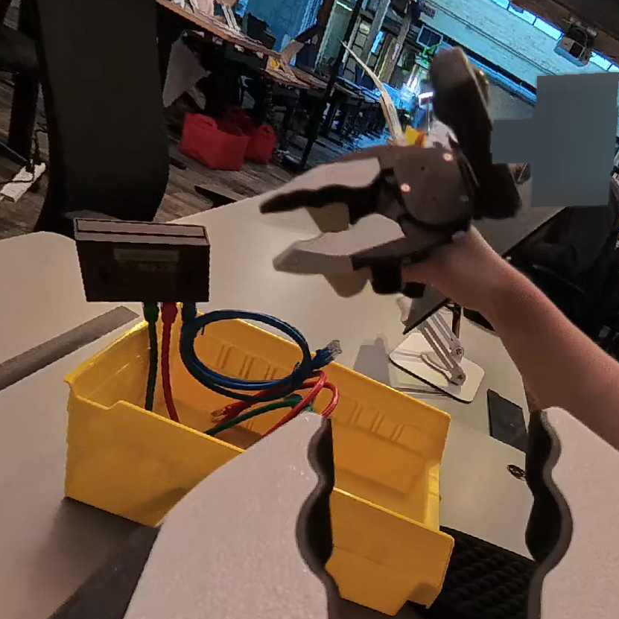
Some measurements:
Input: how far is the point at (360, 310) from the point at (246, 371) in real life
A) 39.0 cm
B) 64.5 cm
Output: B
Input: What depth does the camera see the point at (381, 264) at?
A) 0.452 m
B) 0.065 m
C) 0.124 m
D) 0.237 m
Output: A
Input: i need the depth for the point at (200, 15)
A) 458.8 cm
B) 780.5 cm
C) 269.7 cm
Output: A
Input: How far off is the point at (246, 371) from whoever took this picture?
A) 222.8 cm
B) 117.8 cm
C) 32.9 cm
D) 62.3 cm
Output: D
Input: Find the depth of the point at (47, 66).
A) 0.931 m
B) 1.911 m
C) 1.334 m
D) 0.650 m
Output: C
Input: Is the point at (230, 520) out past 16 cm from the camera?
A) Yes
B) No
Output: B
